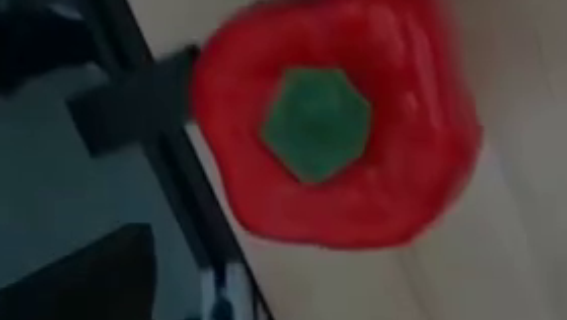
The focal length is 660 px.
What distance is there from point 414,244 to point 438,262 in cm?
1.1

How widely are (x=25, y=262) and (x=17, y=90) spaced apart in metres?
0.08

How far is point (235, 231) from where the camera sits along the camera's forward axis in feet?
0.84

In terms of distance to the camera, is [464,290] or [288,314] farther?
[288,314]

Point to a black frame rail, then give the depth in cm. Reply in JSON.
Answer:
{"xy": [142, 104], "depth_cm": 24.4}

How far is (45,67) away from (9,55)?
1.6 centimetres

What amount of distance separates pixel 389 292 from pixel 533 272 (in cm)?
5.2

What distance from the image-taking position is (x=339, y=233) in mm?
155

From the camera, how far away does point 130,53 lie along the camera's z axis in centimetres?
24.5

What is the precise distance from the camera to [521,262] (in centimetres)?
22.8

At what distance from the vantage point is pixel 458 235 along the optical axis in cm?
23.2

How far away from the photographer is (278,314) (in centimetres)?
26.3

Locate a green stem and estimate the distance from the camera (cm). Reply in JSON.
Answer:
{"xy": [335, 134], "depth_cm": 15.0}

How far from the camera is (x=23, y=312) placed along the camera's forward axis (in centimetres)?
7.4

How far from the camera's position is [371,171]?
0.15m

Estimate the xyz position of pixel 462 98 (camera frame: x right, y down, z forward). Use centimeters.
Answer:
(4.2, -1.4, 15.1)

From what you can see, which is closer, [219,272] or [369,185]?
[369,185]

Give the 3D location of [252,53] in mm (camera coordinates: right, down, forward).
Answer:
(-7, -25, 154)

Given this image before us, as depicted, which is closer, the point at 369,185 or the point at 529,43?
the point at 369,185
